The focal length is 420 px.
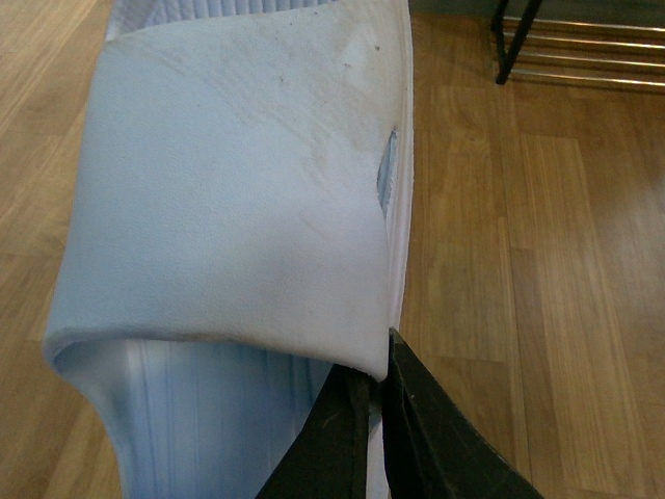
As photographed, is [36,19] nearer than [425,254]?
No

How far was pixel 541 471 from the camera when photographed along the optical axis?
0.46 m

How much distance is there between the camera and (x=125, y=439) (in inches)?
4.43

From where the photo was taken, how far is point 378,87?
0.09 metres

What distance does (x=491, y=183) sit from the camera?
0.66 metres

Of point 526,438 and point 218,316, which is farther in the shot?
point 526,438

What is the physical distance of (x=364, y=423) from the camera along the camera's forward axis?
6.7cm

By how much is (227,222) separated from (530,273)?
587 mm

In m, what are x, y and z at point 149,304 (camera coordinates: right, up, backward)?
(-0.029, -0.008, -0.066)

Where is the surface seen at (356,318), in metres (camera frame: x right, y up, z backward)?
(0.005, -0.012, -0.076)

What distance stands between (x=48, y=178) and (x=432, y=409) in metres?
0.77

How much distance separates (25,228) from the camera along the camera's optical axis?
2.013ft

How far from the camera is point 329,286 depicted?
73mm

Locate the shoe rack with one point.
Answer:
[582, 47]

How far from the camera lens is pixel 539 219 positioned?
0.62 meters

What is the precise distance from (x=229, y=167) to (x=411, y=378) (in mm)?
50

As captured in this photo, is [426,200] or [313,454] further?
[426,200]

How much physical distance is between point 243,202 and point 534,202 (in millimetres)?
661
